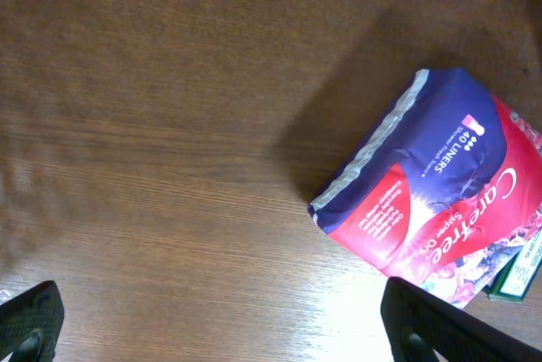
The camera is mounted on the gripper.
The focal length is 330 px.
### Is the small dark green packet near (x=508, y=288) positioned to the left or right of the gripper in this frame?
right

### if the hand moves 0.16m straight ahead, does it still fall short of the small dark green packet near (x=508, y=288)
nope

